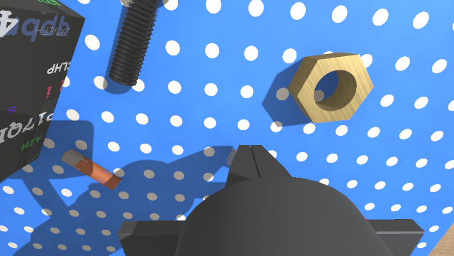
Identify the one nearer the gripper fingertips: the nut at column 345, row 90 or the bolt at column 133, row 41. -> nut
how far do my fingers have to go to hit the battery at column 91, row 168, each way
Give it in millimetres. No need to be exact. -> left: 121, then down: 23, then forward: 11
Looking at the image, is the spot at pixel column 119, row 222 situated on the gripper's left or right? -> left
Move the jaws to point at the spot at pixel column 414, row 203: how far each way in millimetres? No need to be exact. -> right: 158, then down: 69
Horizontal and vertical move so the jaws point at the spot at pixel column 294, row 61 in millimetres? No need to be exact. -> right: 28, then up: 55
